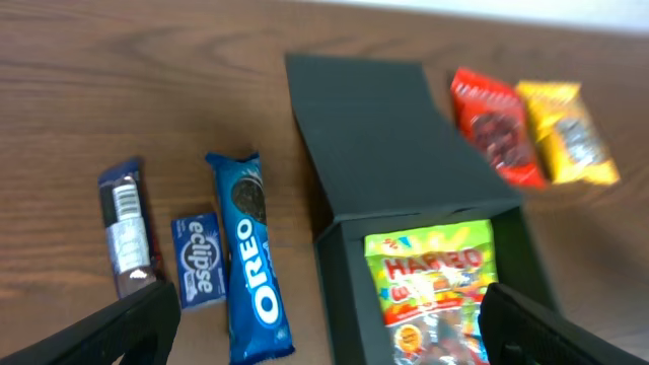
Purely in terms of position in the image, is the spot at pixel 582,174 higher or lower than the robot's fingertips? higher
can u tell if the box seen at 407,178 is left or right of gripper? right
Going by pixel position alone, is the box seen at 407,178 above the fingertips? yes
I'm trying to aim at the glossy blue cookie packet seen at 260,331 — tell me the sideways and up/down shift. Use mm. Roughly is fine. 52 to the left; 146 down
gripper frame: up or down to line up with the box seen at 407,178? down
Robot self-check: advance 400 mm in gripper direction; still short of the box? no
